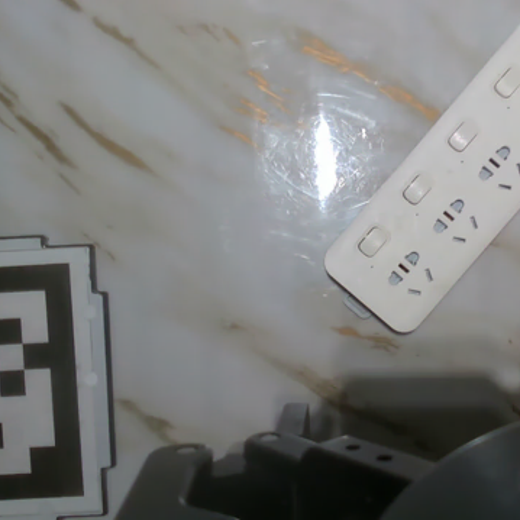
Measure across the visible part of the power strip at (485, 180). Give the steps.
True size: about 7.1 cm
Edge pixels: (429, 132), (518, 209)
Size in pixels = sqrt((518 - 429)^2 + (209 - 132)^2) = 118 px
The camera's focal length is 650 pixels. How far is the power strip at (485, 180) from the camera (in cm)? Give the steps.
Distance = focal length * true size / size in pixels = 650 * 7.1 / 118 = 39.1 cm
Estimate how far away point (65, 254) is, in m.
0.425
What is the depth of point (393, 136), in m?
0.426
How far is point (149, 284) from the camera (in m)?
0.427
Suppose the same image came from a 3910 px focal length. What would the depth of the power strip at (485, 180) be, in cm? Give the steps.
Distance = focal length * true size / size in pixels = 3910 * 7.1 / 118 = 235.3 cm
